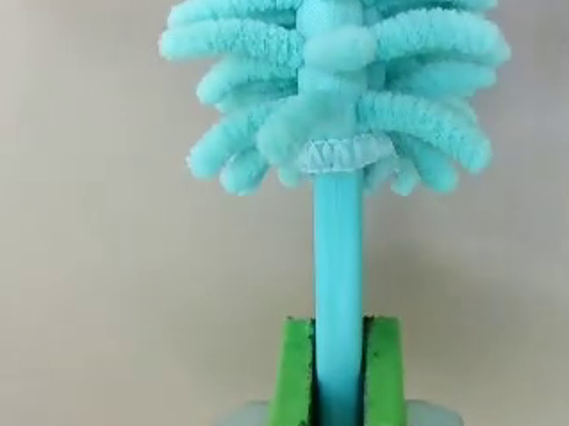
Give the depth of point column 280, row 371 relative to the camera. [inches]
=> about 4.9 inches
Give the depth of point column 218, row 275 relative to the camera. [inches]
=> about 10.2 inches
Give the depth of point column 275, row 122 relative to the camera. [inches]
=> about 4.6 inches
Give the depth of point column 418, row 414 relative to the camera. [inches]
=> about 4.4 inches
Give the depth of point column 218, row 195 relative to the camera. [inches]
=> about 10.0 inches
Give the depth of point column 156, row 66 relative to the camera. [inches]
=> about 10.0 inches
